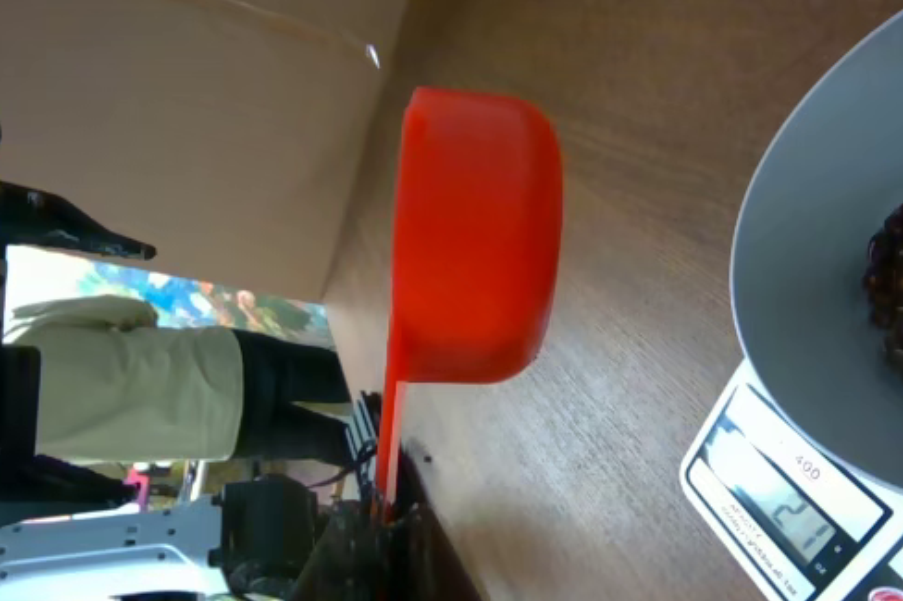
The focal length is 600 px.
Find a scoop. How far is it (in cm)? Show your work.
Pixel: (478, 241)
Opposite edges: (391, 299), (550, 310)
Span in pixels = √((550 - 391)² + (310 - 299)²) = 159 px
True span ≈ 2.8 cm
Distance = focal length · true span / span in pixels = 600 · 2.8 / 159 = 10.6 cm
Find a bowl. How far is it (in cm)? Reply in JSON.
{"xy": [811, 259], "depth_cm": 18.1}
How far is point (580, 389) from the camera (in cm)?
36.8
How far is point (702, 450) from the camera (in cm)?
26.0
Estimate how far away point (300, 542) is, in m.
0.455
